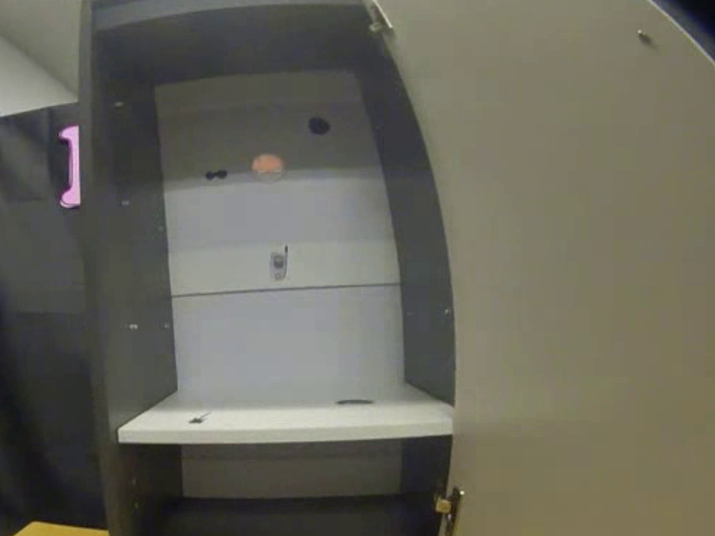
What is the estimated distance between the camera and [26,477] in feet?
2.378

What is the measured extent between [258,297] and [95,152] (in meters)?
0.349

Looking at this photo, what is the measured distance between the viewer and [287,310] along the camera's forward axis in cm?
68.9

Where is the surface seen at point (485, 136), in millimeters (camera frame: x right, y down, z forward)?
(114, -126, 368)

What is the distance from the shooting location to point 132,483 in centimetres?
36.5

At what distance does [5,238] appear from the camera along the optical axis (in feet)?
3.003

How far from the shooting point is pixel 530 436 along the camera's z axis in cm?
29.6

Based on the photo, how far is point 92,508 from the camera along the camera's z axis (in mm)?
739

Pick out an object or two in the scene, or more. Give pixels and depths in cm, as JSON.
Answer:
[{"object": "tall dark grey cabinet", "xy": [121, 280], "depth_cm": 44.4}, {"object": "white shelf", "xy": [291, 419], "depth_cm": 43.0}]

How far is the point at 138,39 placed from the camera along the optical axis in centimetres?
55.2

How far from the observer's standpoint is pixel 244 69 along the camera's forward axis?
0.745m

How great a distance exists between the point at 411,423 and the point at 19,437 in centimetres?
88.1

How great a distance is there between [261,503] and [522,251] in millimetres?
489

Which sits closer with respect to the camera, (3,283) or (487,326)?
(487,326)

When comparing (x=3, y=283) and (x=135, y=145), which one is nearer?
(x=135, y=145)

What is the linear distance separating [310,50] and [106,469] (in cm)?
73.5

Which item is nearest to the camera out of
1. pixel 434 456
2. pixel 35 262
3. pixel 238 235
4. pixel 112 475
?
pixel 112 475

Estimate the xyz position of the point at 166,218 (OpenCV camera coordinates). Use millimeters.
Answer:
(-287, -96, 691)
